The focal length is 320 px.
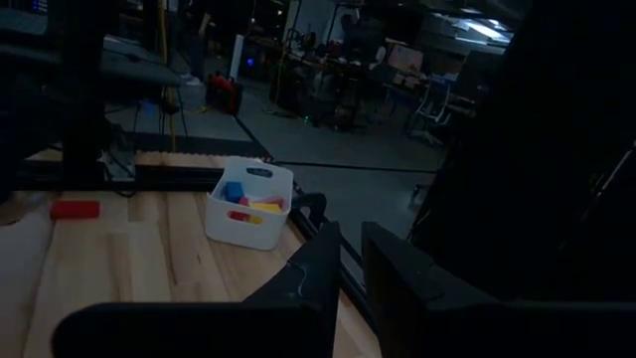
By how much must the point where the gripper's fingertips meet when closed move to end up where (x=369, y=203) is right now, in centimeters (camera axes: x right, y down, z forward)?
(43.4, 19.4, 289.3)

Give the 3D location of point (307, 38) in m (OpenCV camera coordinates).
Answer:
(-0.204, -2.130, 4.830)

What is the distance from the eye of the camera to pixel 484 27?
16.717 feet

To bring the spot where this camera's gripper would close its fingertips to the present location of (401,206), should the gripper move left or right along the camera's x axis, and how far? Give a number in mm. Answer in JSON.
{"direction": "right", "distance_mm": 777}

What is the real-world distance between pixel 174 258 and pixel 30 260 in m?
0.167

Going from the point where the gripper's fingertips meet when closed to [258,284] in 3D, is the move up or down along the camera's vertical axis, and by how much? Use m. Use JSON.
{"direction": "down", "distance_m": 0.136}

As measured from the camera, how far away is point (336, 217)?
8.496 feet

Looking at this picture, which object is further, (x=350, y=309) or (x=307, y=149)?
(x=307, y=149)

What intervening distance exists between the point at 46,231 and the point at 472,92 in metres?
3.107

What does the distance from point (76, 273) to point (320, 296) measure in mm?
471

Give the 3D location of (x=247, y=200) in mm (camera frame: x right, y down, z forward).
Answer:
(-142, 38, 626)

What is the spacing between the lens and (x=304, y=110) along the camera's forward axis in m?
4.846

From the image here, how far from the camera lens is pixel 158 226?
532 mm

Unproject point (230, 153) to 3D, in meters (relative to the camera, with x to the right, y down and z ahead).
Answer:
(-0.842, -0.248, 2.987)

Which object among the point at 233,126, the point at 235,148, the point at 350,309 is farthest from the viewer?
the point at 233,126

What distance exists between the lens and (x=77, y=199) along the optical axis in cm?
53.1

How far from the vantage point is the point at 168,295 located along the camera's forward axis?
16.33 inches

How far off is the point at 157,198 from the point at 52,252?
0.194m

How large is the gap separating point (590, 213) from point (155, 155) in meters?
1.505

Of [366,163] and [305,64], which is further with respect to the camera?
[305,64]

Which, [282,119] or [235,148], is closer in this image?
[235,148]

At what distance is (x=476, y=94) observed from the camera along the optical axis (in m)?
2.818

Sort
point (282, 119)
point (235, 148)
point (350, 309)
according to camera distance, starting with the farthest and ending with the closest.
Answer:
point (282, 119) → point (235, 148) → point (350, 309)

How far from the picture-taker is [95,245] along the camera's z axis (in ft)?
1.495

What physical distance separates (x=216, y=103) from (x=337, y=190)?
2.032 m

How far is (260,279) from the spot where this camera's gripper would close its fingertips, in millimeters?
414

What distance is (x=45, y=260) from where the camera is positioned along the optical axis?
0.409 meters
